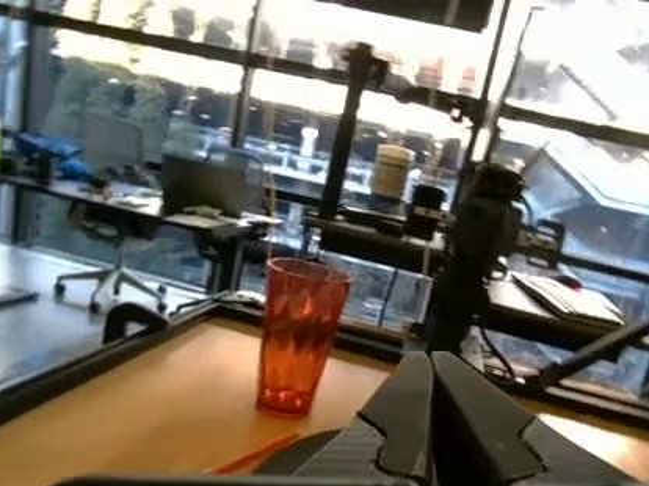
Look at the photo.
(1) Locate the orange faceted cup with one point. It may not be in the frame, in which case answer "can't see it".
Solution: [297, 336]
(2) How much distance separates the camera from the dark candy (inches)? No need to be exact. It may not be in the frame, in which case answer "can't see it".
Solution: can't see it
